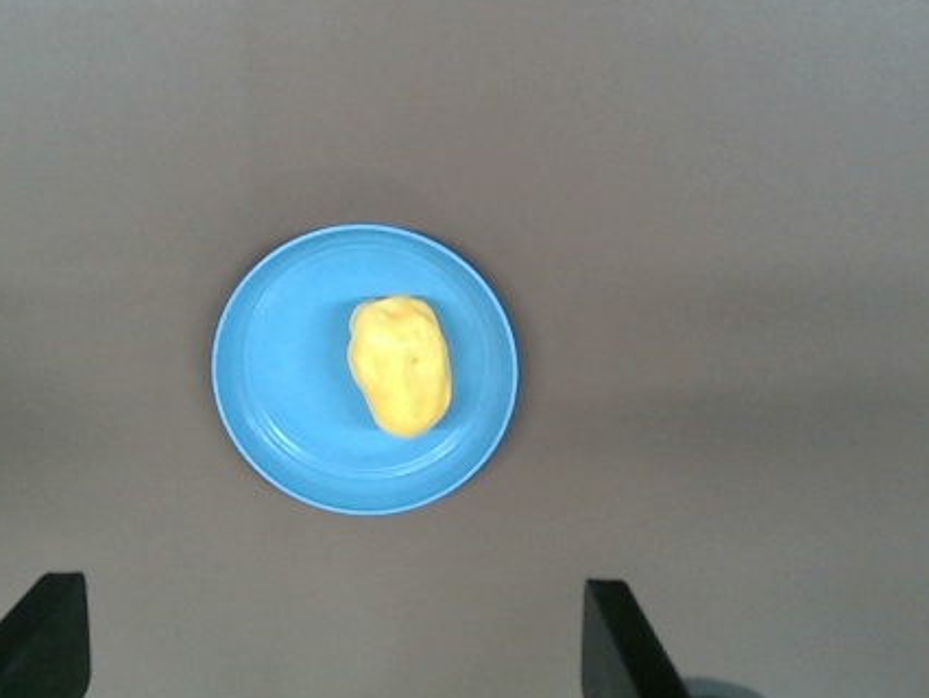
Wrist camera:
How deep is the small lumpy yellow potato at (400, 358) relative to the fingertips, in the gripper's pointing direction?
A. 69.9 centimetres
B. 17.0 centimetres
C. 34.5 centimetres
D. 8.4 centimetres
C
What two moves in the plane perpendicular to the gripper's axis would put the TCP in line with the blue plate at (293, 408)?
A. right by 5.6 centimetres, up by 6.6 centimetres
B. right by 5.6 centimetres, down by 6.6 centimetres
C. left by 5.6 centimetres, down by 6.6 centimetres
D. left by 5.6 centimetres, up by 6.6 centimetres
C
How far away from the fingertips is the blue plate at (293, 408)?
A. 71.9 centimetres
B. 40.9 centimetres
B
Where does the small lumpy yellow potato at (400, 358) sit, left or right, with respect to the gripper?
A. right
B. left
A
